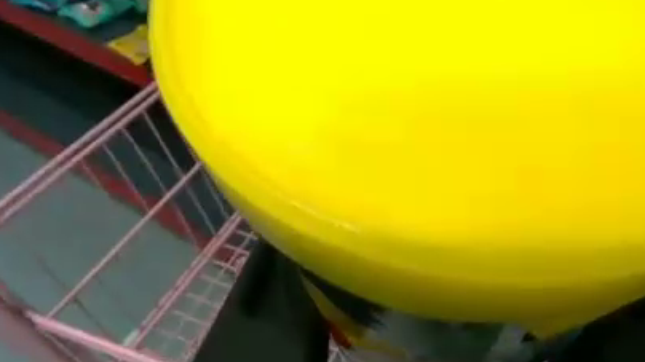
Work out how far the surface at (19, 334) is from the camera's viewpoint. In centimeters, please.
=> 39.8
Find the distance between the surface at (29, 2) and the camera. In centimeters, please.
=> 117.0
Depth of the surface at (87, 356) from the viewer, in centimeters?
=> 44.6
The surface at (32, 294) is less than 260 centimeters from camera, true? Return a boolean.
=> True
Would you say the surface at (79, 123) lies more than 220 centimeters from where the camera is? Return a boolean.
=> False
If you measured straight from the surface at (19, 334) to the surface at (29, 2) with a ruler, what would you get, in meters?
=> 0.994
